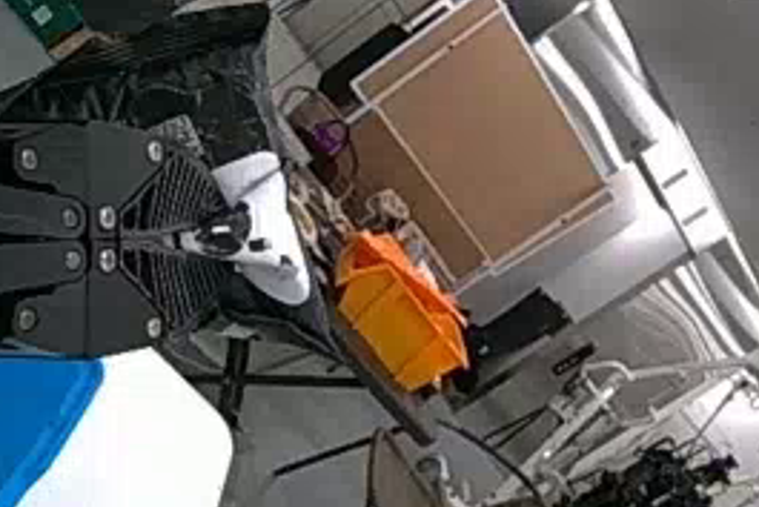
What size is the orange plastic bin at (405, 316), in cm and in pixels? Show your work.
Physical size ≈ 35.9 cm
Edges: (348, 247), (447, 370)
Apparent size = √((447 − 348)² + (370 − 247)²) = 158 px
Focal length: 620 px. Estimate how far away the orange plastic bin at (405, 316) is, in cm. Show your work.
Depth = focal length × physical size / apparent size = 620 × 35.9 / 158 = 140.9 cm
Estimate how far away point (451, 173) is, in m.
3.594
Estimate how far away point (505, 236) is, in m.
3.771
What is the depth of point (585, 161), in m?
3.669
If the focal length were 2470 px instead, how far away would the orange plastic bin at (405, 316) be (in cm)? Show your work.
Depth = focal length × physical size / apparent size = 2470 × 35.9 / 158 = 561.2 cm
